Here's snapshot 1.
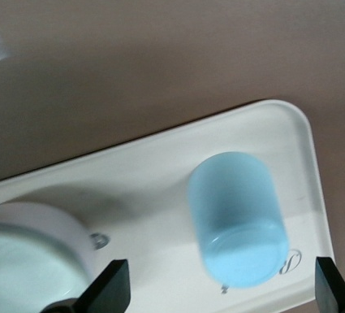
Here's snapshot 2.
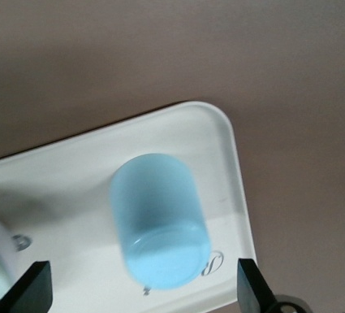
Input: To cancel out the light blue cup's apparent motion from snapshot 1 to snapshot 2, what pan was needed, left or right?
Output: left
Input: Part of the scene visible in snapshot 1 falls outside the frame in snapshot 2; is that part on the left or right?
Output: left
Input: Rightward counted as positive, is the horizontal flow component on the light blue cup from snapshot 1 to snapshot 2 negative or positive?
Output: negative
